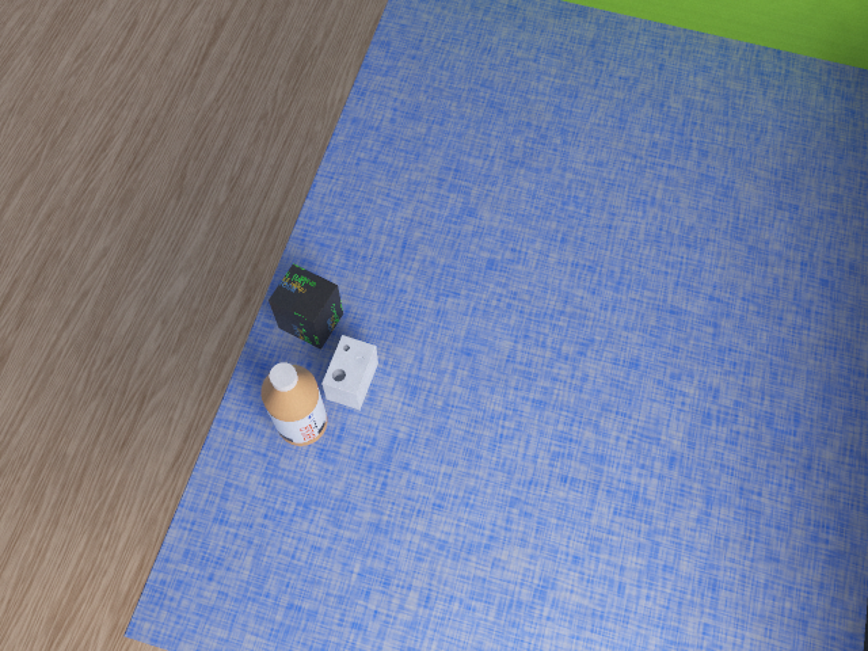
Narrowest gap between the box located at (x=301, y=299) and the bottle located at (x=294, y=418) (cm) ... 7.0
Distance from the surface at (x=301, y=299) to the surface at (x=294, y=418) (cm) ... 16.8
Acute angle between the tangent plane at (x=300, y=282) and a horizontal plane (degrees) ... 0
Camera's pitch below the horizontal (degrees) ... 66
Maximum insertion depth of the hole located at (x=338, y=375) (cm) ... 2.1
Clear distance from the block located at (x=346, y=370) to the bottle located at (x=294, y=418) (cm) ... 1.0
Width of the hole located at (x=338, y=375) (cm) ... 1.7
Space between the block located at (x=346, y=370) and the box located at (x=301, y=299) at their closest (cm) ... 3.2
